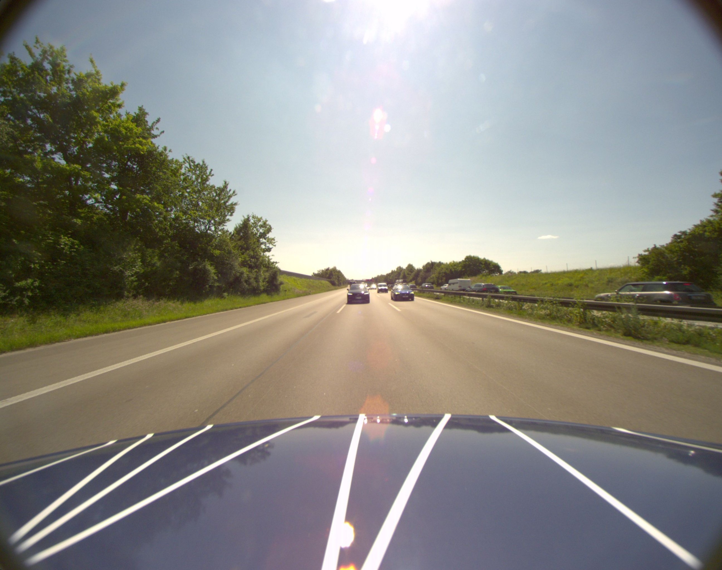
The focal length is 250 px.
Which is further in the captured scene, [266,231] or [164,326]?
[266,231]

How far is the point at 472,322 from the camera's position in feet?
33.9

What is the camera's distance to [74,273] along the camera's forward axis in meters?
12.1

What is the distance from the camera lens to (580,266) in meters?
40.8

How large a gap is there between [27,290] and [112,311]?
323 cm

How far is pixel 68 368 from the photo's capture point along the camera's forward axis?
18.7 feet

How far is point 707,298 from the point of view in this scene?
858 centimetres

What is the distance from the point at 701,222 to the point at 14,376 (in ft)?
145

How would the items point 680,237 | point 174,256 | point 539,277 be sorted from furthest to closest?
point 539,277, point 680,237, point 174,256

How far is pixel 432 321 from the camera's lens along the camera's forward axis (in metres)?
10.7

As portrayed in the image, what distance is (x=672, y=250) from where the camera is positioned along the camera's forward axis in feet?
83.1

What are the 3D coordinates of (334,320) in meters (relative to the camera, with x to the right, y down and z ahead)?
(-1.32, 1.54, 11.98)

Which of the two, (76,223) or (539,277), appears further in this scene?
(539,277)

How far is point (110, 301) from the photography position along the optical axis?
14276mm

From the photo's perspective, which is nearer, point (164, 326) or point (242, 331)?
point (242, 331)

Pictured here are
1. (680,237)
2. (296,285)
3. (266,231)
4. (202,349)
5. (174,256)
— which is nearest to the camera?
(202,349)

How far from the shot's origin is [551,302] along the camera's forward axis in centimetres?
1037

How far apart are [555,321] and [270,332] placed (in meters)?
10.8

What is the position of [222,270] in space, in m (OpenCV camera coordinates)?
(-14.25, -1.73, 25.81)

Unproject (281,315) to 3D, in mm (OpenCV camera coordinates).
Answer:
(-4754, 1638, 14922)

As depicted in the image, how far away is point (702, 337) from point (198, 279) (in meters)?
27.5

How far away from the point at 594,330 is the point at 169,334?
1469cm

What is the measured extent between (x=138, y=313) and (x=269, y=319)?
8091mm
